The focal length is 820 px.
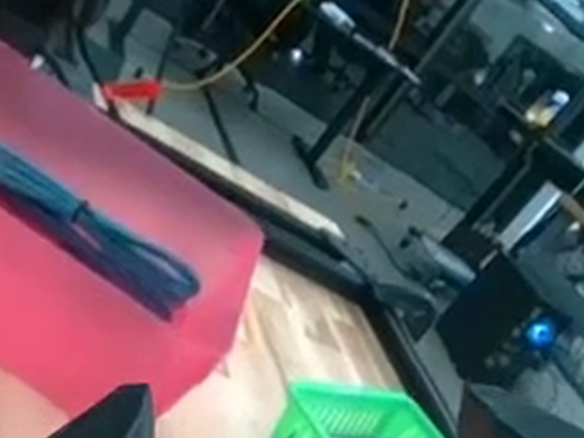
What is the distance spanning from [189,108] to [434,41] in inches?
59.24

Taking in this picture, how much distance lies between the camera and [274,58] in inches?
166.17

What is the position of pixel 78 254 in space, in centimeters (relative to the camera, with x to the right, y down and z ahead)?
(-12.0, 2.0, 45.3)

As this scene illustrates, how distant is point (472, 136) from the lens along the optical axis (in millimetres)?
4447

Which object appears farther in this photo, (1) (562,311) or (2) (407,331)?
(1) (562,311)

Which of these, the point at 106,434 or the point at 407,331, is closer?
the point at 106,434

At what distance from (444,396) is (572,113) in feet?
11.518

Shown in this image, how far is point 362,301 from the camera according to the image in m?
0.724

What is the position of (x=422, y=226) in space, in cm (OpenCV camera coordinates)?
(68.9, 4.7, 443.5)

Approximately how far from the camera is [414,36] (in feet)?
14.323

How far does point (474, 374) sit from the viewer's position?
3384mm

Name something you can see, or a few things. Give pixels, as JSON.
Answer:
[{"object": "teal-blue cable", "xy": [86, 219]}]

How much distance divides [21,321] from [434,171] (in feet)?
13.875

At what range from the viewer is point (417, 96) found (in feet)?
14.348

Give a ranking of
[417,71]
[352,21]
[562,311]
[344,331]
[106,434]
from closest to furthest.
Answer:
1. [106,434]
2. [344,331]
3. [562,311]
4. [352,21]
5. [417,71]

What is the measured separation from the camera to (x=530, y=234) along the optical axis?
378.0cm

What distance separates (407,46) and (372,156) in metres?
0.595

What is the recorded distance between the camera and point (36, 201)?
0.451 metres
